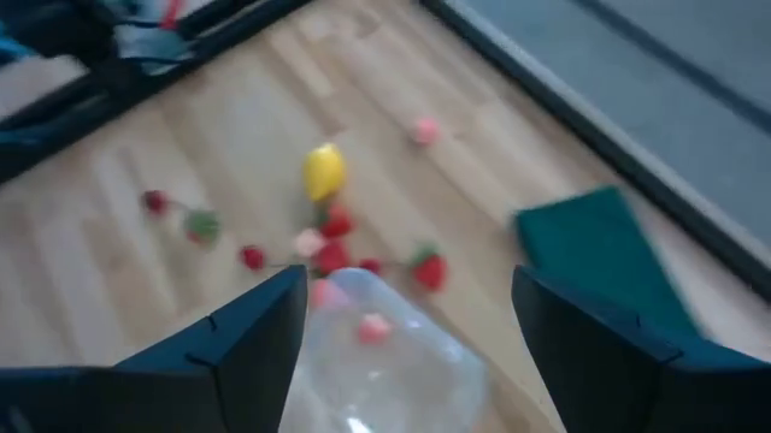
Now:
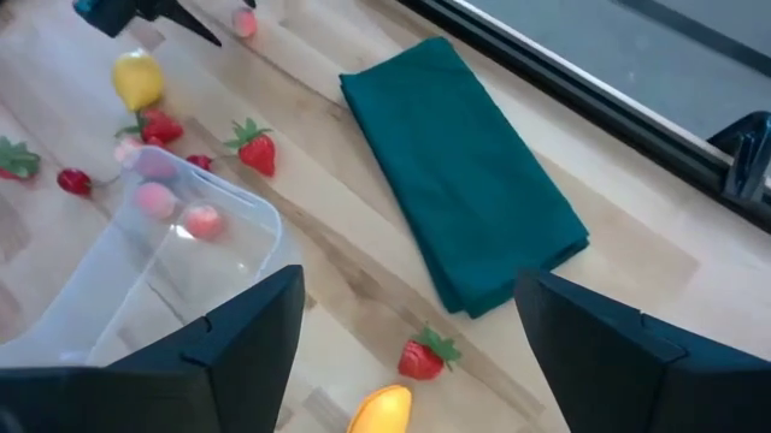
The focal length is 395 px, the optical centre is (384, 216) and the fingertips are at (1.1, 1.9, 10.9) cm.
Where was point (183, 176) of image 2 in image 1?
[370, 291]
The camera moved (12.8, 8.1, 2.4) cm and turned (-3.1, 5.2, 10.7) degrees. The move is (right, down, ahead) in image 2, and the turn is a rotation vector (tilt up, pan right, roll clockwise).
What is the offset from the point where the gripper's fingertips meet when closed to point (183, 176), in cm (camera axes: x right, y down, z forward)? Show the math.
In image 1: (370, 291)
Lens distortion: small
With the camera's turn undone = (370, 291) rotated by (3.1, -5.2, -10.7) degrees = (347, 274)
Parallax in x = 347 − 183 = 164 px
Pixels from centre = 347 − 384 = -37 px
Depth = (focal length × move right − pixels from centre × move ahead) / parallax = (395 × 12.8 − (-37) × 2.4) / 164 = (5056 − (-88.8)) / 164 = 5144.8 / 164 = 31.4 cm
Right of the camera = (x − centre x) × depth / focal length = (183 − 384) × 31.4 / 395 = -16.0 cm
Down from the camera = (y − centre y) × depth / focal length = (176 − 216) × 31.4 / 395 = -3.2 cm
From the fingertips = (right, down, depth) − fingertips = (-16.0, -3.2, 31.4) − (1.1, 1.9, 10.9) = (-17.1, -5.1, 20.5) cm
If I closed now, would that point be between the fingertips? no
